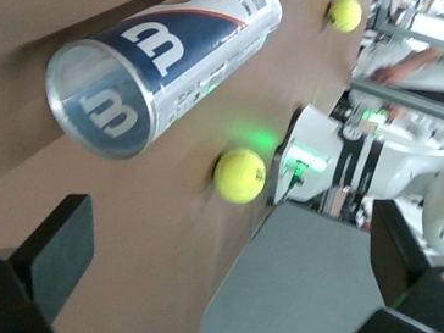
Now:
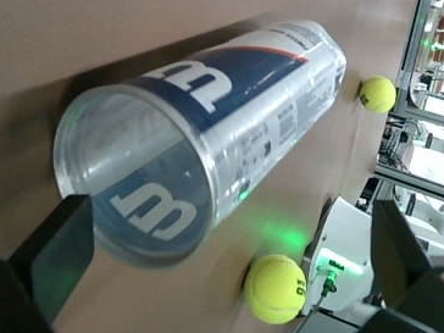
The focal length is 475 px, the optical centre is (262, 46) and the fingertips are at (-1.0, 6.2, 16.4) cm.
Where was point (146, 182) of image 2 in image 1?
[105, 88]
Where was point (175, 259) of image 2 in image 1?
[127, 156]
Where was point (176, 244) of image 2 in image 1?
[124, 145]
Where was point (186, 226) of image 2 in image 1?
[129, 127]
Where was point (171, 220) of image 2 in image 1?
[119, 120]
